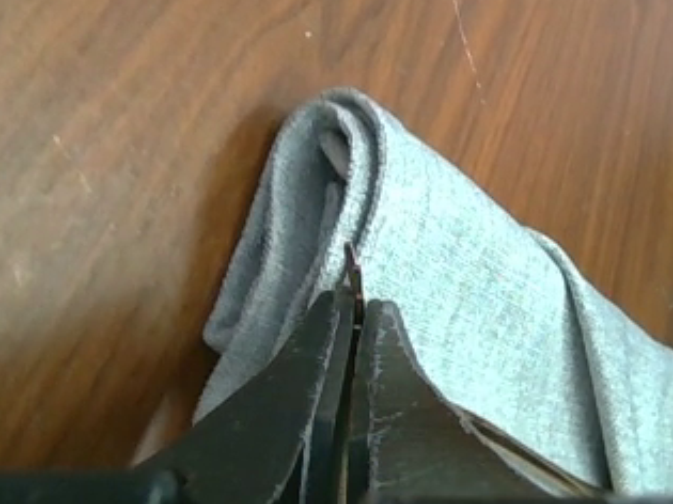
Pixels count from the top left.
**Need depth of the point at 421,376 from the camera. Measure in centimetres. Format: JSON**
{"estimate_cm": 10.5}

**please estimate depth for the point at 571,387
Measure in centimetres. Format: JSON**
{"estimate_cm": 24.1}

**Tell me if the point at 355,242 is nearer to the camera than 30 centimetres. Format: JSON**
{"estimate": true}

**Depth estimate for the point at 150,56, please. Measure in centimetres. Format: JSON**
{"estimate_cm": 16.4}

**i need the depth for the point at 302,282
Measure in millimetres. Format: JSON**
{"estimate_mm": 169}

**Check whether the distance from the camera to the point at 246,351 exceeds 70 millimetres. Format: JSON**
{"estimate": true}

